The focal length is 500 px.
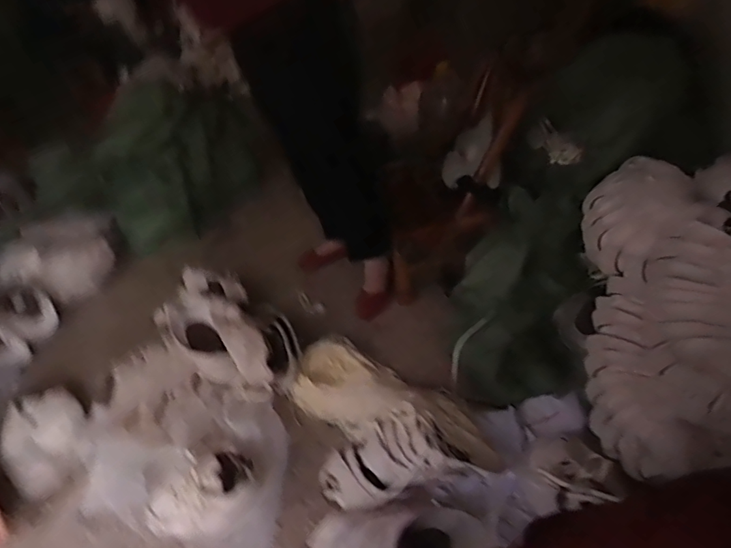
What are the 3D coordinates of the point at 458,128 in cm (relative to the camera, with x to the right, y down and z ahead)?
(27.4, -42.9, 145.7)

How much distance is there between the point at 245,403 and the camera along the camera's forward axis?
112.7 cm

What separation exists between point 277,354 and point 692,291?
34.31 inches

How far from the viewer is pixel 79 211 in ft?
5.611

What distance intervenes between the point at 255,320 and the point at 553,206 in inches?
30.75

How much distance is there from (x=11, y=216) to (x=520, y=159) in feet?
5.864

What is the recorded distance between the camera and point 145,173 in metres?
1.774

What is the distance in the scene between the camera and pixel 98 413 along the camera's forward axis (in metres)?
1.260

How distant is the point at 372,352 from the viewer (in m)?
1.321

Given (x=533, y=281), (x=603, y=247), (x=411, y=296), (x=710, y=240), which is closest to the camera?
(x=710, y=240)

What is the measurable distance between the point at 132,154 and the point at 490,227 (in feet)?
4.269

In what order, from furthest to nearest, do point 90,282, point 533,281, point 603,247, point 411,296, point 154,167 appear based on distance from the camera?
point 154,167 > point 90,282 > point 411,296 > point 533,281 > point 603,247

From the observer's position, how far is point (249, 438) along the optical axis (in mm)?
1086

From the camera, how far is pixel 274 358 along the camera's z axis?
120.7 cm

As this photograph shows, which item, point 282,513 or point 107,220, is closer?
point 282,513

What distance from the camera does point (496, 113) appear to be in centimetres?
132.3

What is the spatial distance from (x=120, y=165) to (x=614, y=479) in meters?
1.777

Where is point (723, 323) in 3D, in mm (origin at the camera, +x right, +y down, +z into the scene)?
(533, 74, 710)

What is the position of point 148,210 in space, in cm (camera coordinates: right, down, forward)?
(-72.7, -21.3, 174.2)

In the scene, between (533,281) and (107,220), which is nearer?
(533,281)

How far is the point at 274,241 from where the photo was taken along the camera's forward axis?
66.60 inches

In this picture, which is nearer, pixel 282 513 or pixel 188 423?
pixel 282 513

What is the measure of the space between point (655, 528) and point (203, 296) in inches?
43.48
